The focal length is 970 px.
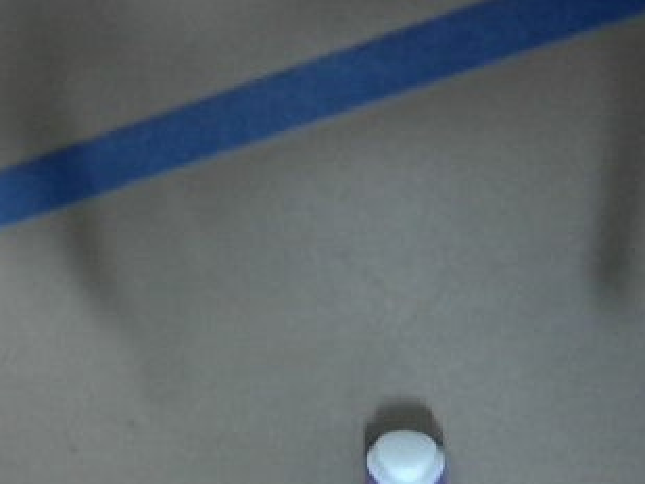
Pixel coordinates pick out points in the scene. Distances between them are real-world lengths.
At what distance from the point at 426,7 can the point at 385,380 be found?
73mm

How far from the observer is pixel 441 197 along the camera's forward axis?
0.17 metres

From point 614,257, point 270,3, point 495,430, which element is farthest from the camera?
point 495,430

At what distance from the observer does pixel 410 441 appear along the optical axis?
0.19 metres

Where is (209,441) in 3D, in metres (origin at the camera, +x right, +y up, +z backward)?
(-0.024, -0.042, -0.199)

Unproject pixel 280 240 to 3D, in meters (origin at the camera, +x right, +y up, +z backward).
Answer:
(-0.008, 0.000, -0.175)

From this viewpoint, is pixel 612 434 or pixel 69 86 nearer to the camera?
pixel 69 86

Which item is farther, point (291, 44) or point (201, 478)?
point (201, 478)

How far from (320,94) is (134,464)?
9.2 cm

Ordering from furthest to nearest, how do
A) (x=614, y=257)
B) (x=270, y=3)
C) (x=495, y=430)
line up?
(x=495, y=430) > (x=614, y=257) > (x=270, y=3)

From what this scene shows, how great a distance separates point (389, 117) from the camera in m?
0.16

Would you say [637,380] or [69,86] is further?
[637,380]

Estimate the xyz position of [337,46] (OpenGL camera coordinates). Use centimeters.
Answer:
(0.2, 3.1, -15.7)

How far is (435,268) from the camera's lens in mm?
177

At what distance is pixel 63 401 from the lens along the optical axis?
0.641ft

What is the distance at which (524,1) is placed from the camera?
153 mm

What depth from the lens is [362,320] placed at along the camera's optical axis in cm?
18.3

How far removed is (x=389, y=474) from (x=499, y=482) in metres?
0.03

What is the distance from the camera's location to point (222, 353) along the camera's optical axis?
18.8 centimetres

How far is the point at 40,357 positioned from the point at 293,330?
0.05 meters

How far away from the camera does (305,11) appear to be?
0.15m

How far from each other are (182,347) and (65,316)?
0.02 meters
